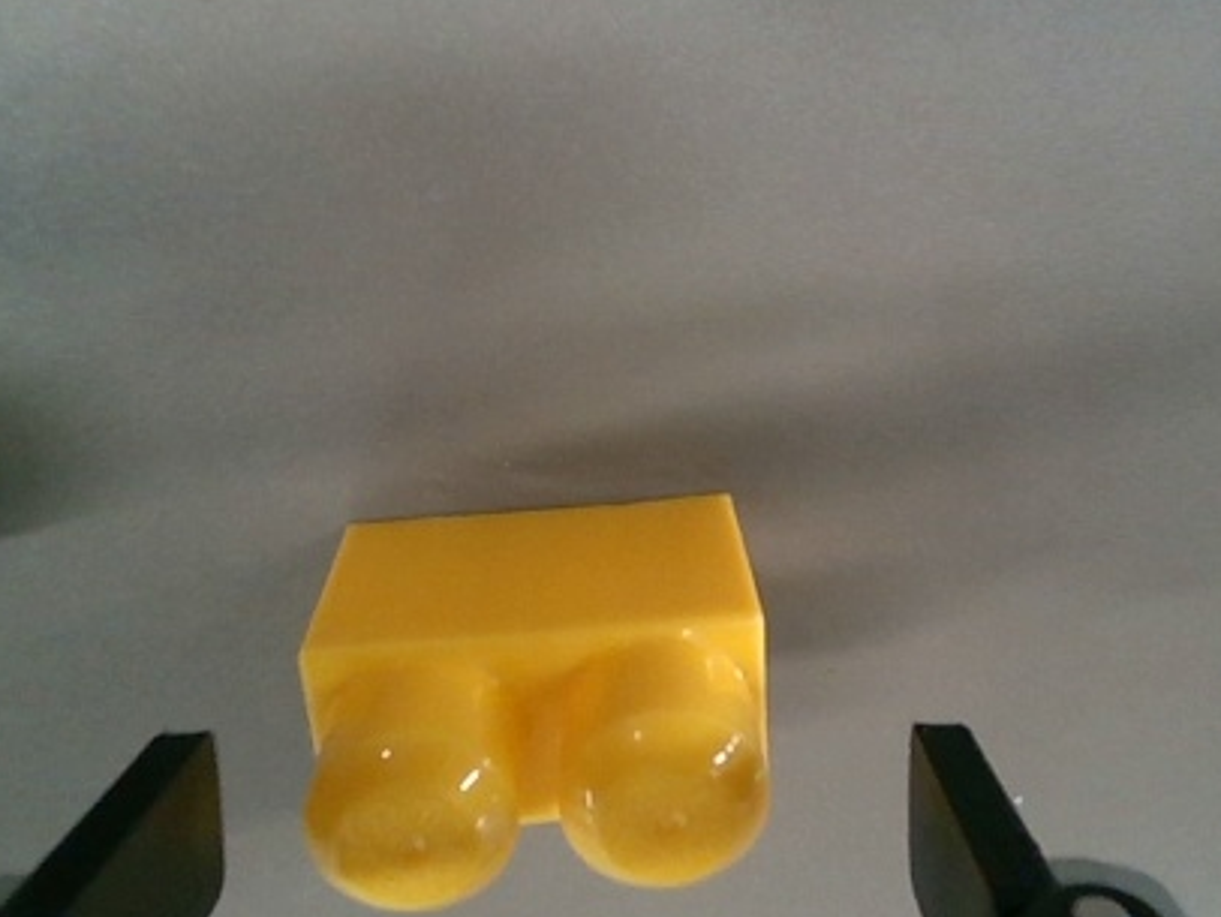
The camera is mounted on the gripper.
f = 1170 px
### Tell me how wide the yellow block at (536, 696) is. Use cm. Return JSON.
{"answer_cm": 6.2}

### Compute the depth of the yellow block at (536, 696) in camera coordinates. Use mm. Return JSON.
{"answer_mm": 157}

